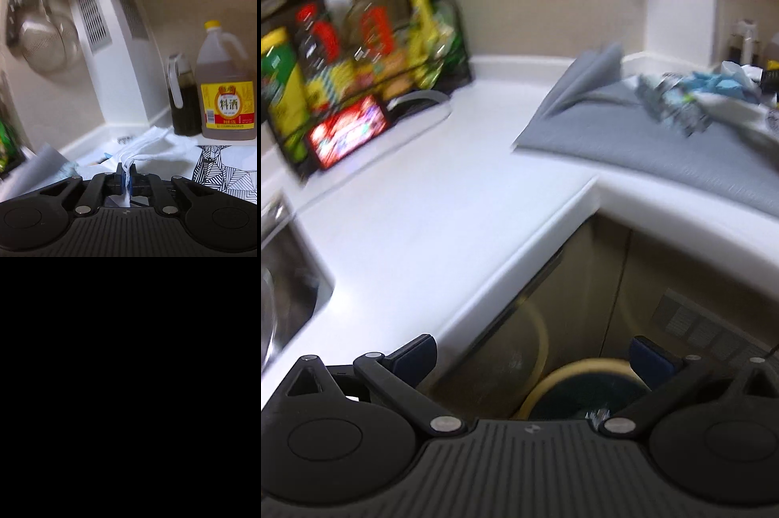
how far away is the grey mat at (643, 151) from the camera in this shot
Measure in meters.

approximately 0.283 metres

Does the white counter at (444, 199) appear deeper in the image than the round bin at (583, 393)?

nope

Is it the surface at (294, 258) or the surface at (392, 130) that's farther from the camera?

the surface at (392, 130)

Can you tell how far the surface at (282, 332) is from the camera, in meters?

approximately 0.224 metres

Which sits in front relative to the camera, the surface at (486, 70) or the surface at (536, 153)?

the surface at (536, 153)

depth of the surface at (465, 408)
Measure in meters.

approximately 0.293 metres

